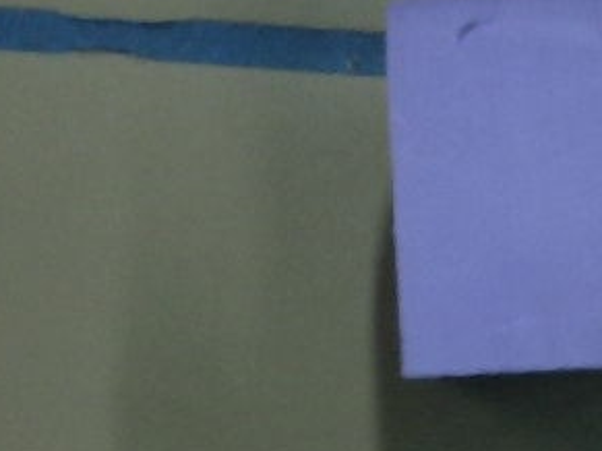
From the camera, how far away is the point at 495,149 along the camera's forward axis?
14.9 cm

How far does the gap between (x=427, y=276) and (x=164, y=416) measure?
0.091 metres

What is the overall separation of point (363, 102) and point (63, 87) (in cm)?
6.8

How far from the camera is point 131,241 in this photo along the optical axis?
22.3 centimetres

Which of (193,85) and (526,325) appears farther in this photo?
(193,85)

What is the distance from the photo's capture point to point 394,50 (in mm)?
155

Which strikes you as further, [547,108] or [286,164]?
[286,164]

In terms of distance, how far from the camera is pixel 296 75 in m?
0.221

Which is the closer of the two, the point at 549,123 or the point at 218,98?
the point at 549,123

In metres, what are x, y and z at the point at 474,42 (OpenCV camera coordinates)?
(0.027, -0.029, 0.152)

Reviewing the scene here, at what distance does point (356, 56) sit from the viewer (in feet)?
0.718

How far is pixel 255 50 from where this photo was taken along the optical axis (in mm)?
223

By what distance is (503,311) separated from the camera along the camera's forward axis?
147 millimetres

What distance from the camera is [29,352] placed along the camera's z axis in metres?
0.224

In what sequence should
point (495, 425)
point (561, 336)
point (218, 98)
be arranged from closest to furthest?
point (561, 336) < point (495, 425) < point (218, 98)

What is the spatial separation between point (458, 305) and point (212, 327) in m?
0.083

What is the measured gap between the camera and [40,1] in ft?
0.767

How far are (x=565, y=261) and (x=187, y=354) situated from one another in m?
0.100

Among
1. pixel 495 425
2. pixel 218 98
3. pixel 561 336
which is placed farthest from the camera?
pixel 218 98

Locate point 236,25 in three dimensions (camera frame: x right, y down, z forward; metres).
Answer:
(-0.014, -0.044, 0.225)

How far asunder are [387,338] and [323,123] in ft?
0.164

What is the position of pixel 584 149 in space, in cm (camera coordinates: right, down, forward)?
(4.4, -1.2, 14.7)
